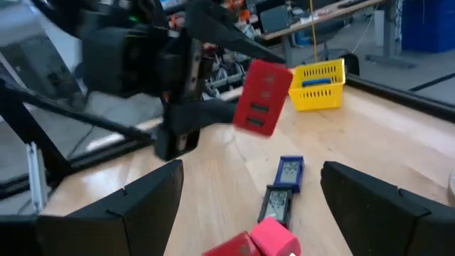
If I wanted my jaws lined up with the blue block seen at (291, 173), how far would I slide sideways?
(A) left by 8 cm (B) right by 8 cm
B
Up or down, going by the wrist camera, to point the end effector at the dark flat rectangle seen at (276, 205)?
(A) up (B) down
B
Tell me the along-axis distance from the gripper's tips to the blue block seen at (291, 173).
(A) 36 cm (B) 129 cm (C) 68 cm (D) 19 cm
D
